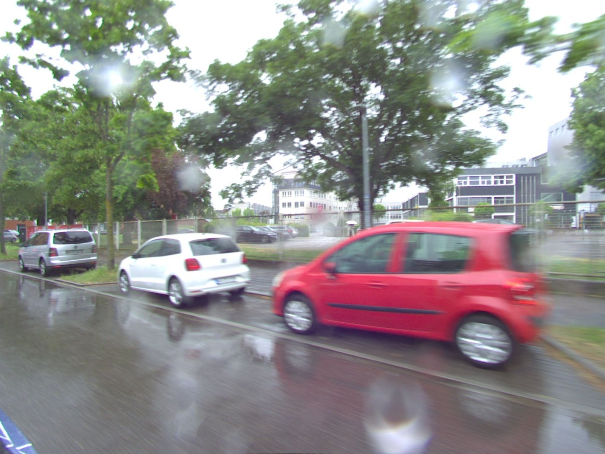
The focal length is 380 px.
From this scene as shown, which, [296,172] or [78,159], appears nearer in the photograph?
[296,172]

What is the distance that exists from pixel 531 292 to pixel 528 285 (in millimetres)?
80

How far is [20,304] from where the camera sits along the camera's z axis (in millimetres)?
7877

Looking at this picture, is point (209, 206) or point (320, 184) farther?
point (209, 206)

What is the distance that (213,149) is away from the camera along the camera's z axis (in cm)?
1120

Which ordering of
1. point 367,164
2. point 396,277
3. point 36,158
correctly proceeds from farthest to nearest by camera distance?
point 36,158
point 367,164
point 396,277

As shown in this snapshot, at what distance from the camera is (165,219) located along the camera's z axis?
72.5 ft

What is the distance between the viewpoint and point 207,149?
11135 mm

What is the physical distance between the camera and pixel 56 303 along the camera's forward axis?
12821mm

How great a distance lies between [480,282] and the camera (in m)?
4.13

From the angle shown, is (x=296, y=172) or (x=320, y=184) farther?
(x=320, y=184)

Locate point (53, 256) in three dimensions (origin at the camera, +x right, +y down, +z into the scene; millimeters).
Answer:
(-8665, 999, 12878)

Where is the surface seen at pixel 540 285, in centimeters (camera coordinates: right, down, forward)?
(250, 59, 404)

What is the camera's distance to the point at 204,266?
734 cm

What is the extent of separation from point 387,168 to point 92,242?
11.4 meters

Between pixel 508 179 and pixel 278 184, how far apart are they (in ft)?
220

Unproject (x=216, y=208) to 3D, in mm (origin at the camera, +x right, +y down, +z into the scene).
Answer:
(-5575, -1172, 24305)

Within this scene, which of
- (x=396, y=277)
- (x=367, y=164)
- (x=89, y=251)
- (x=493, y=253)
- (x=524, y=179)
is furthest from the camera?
(x=524, y=179)

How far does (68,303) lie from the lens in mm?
13150

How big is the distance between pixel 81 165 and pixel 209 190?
8017 mm

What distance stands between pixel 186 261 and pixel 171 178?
1503 cm

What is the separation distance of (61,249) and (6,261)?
10454mm

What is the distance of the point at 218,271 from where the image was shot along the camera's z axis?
7.51 meters
